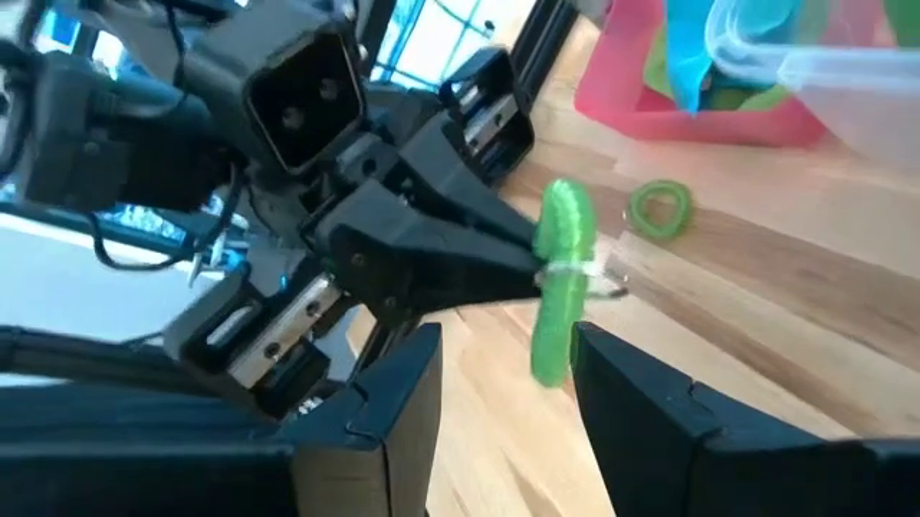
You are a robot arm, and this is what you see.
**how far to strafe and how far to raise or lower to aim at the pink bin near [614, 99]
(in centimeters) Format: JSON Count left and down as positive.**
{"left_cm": -12.0, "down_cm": -4.4}

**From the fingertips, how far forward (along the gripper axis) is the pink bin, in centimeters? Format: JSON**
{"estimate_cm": 34.9}

